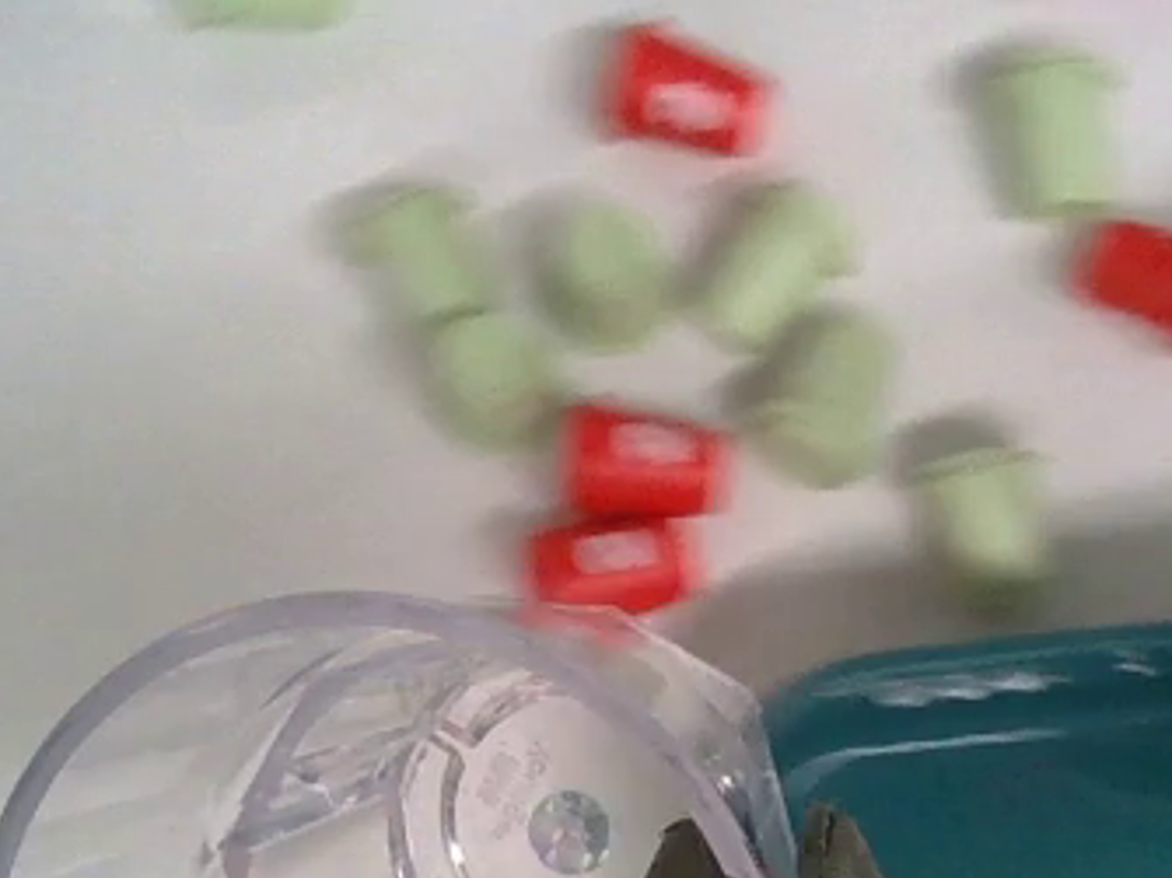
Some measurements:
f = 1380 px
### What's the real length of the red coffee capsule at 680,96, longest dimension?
47 millimetres

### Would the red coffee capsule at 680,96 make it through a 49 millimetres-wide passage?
yes

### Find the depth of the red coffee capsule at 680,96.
395 millimetres

